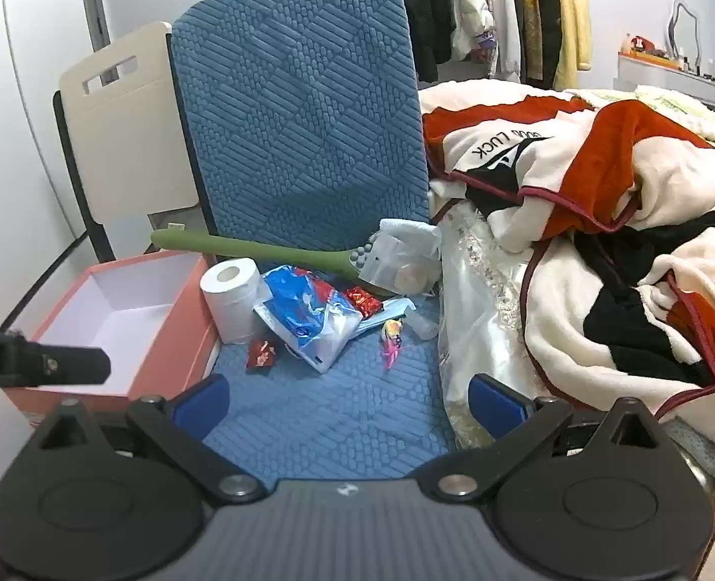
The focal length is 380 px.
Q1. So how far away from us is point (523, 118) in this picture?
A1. Roughly 608 mm.

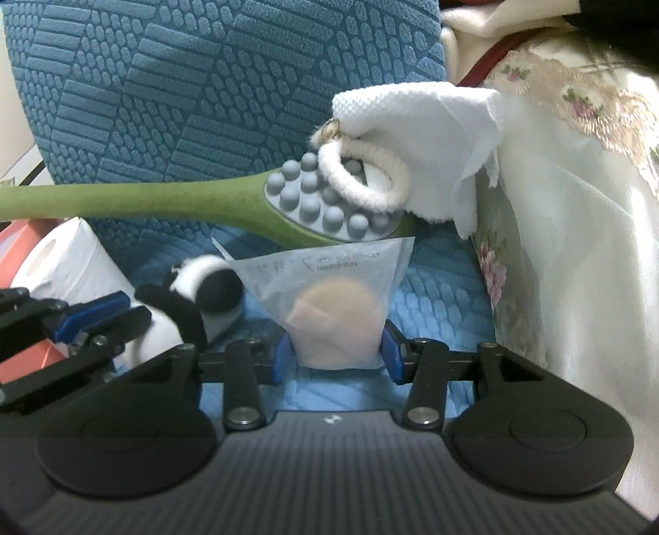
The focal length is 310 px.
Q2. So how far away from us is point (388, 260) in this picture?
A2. Roughly 123 mm.

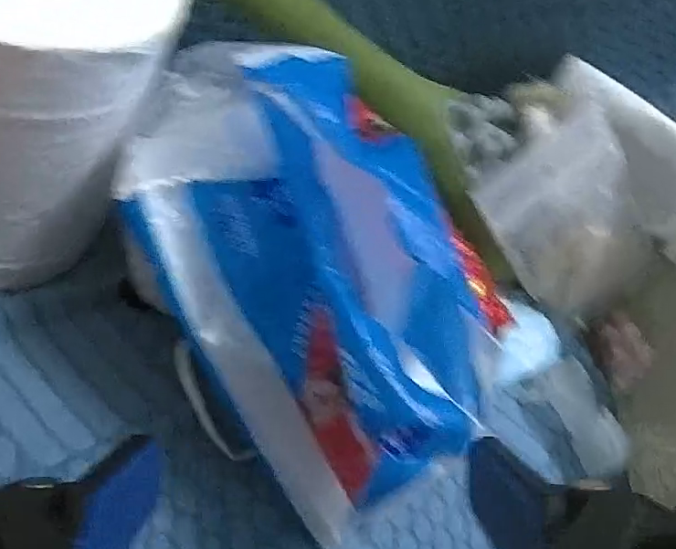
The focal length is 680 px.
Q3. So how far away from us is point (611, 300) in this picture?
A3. Roughly 360 mm.

